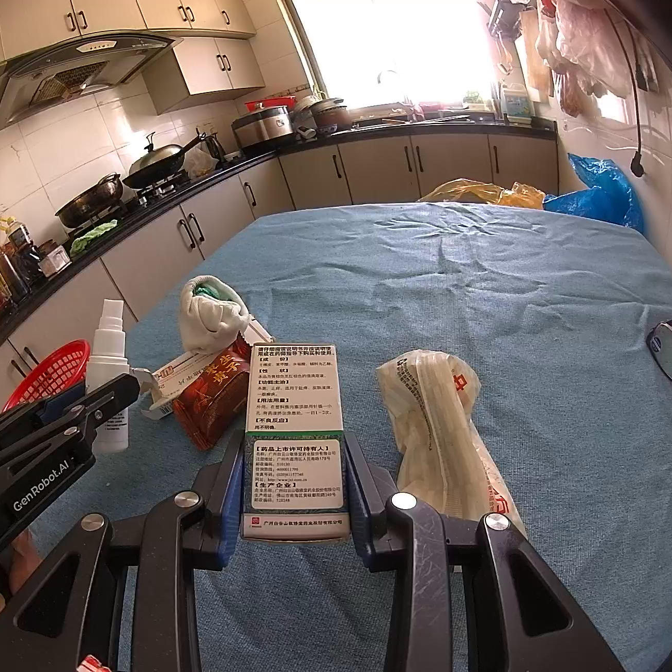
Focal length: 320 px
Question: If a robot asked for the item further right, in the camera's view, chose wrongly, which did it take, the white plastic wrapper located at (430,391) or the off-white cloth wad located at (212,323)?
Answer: The off-white cloth wad.

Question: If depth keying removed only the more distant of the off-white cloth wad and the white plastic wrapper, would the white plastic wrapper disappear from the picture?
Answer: No.

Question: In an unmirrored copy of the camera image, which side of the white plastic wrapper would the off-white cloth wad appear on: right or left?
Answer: Left.

